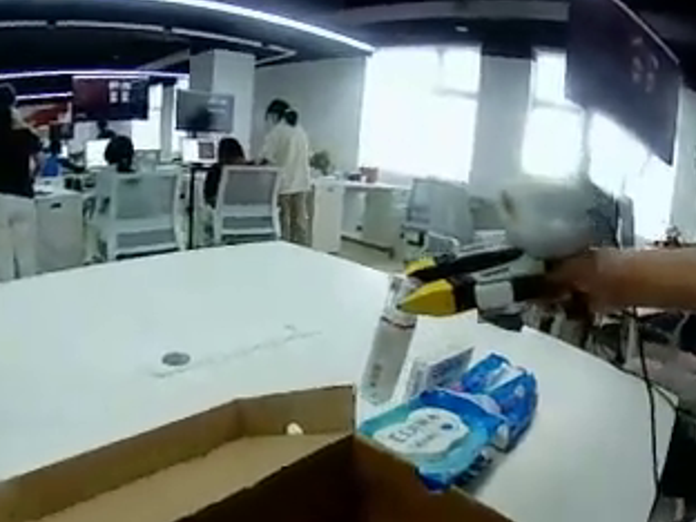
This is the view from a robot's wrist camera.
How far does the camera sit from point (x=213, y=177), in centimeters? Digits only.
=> 319.5
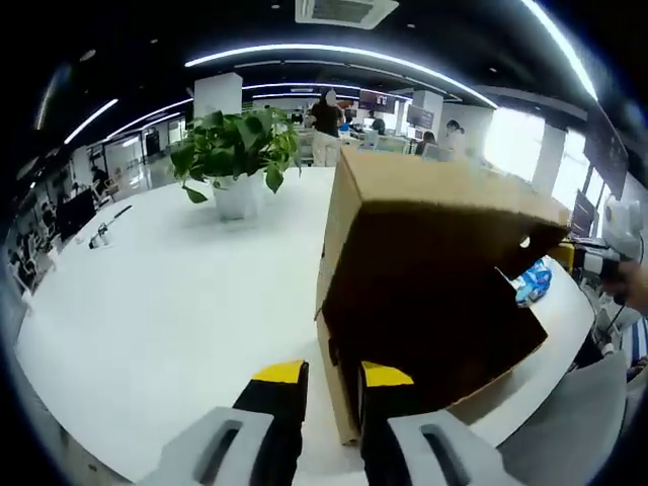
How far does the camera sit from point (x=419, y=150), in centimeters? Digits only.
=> 266.9
